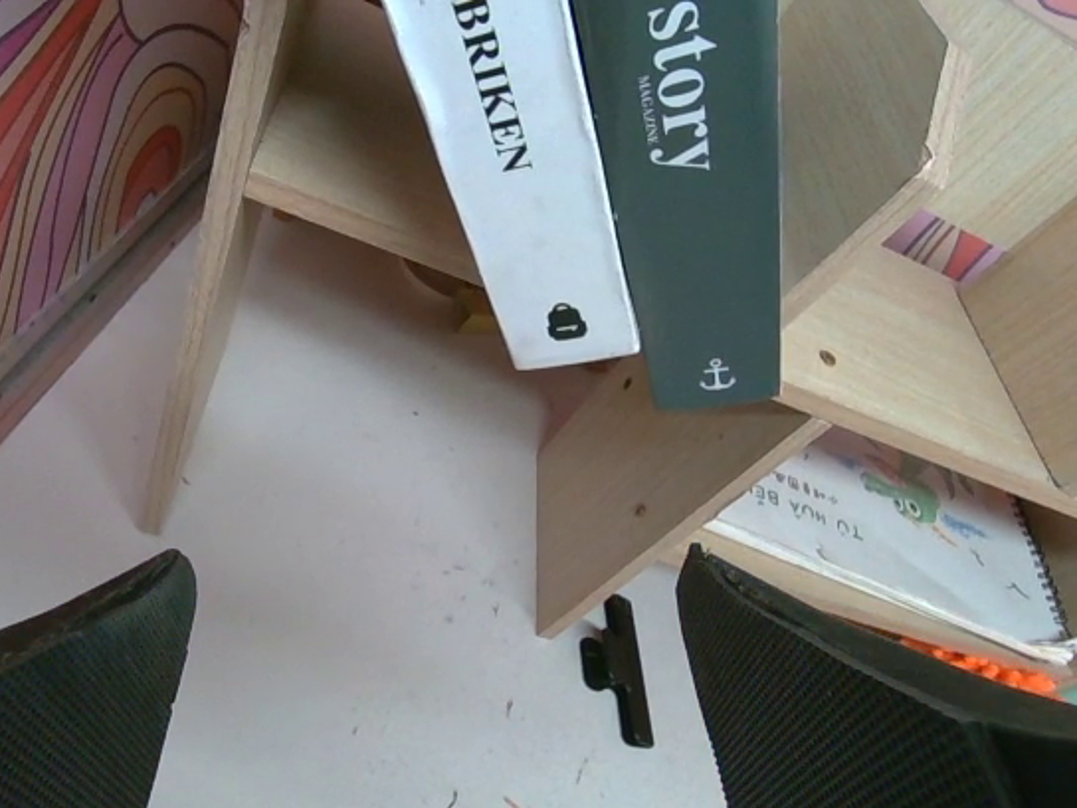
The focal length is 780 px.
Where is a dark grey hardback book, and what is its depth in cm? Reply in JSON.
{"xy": [684, 74], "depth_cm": 16.6}
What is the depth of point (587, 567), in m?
0.472
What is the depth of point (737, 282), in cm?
21.2
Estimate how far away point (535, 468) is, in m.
0.580
